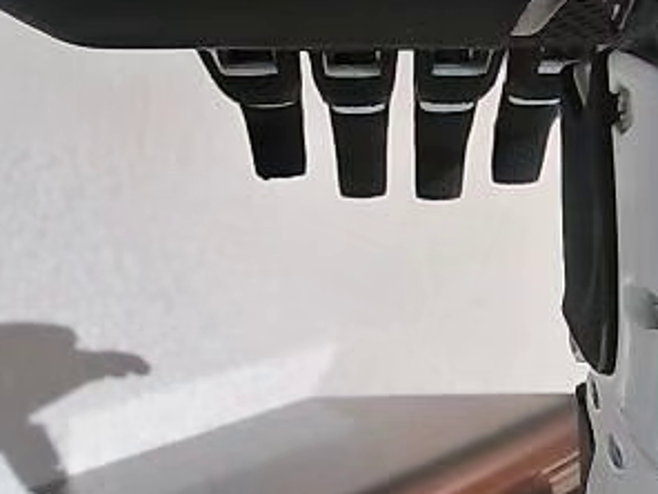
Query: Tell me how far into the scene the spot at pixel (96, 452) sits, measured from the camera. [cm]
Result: 64.9 cm
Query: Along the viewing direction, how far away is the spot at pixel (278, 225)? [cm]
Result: 83.8 cm
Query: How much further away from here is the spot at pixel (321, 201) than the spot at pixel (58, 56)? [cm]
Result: 11.8 cm
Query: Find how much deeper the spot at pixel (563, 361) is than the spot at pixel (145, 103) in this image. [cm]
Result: 23.3 cm
